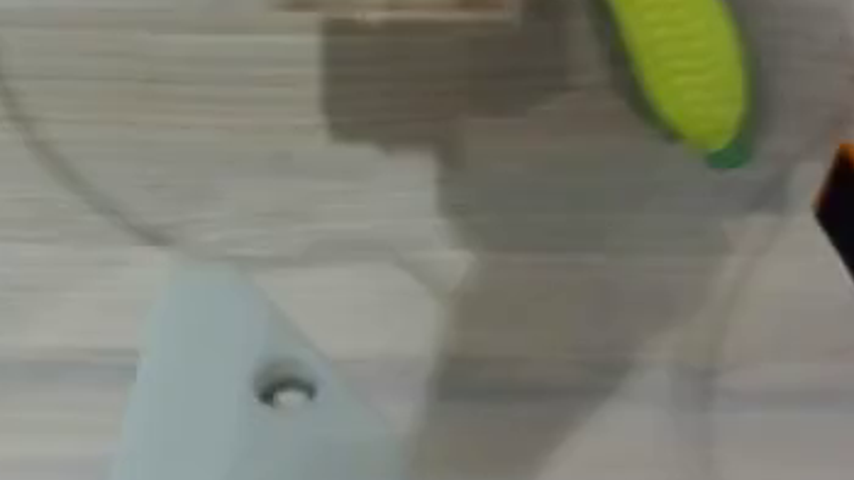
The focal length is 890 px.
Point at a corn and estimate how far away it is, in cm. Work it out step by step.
Location: (679, 23)
Endpoints: (624, 56), (733, 14)
Apparent size = sqrt((733 - 624)^2 + (56 - 14)^2) = 117 px
Physical size: about 3.8 cm
Depth = focal length * physical size / apparent size = 890 * 3.8 / 117 = 28.9 cm
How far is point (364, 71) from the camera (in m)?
0.326
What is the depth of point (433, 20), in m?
0.321
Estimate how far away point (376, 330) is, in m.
0.348
